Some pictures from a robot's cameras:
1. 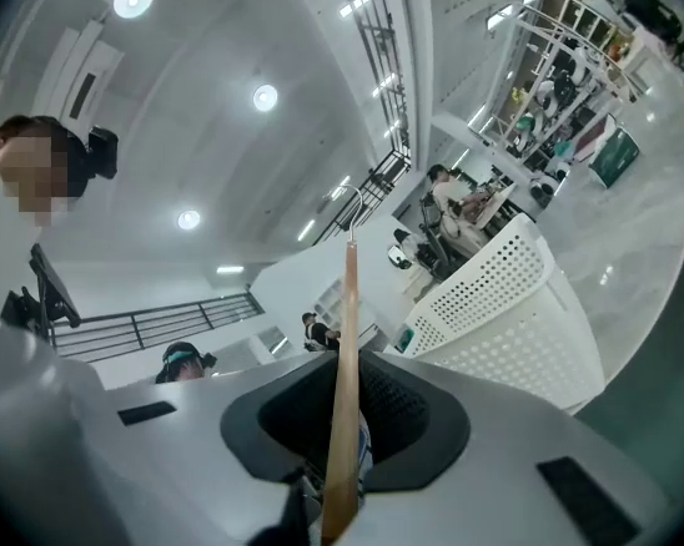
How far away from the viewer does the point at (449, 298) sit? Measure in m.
0.4 metres
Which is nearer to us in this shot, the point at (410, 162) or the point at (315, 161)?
The point at (410, 162)
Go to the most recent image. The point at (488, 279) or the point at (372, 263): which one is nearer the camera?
The point at (488, 279)
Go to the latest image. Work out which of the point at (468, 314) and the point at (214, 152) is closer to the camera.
The point at (468, 314)
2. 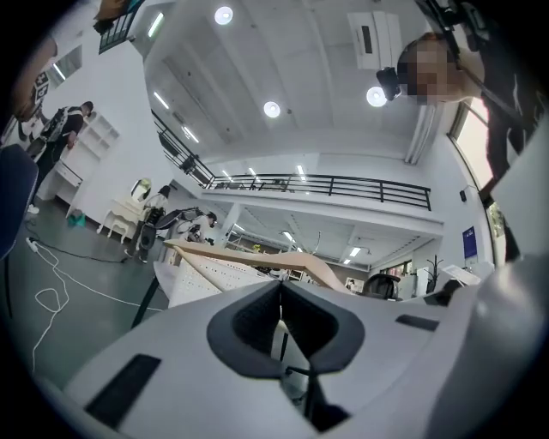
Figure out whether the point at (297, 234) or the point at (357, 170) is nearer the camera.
The point at (357, 170)
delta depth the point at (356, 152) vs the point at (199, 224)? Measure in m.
1.7 metres
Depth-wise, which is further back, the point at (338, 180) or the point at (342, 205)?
The point at (338, 180)
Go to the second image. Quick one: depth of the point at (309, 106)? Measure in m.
3.7 metres
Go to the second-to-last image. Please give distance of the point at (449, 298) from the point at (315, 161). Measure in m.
7.2 metres
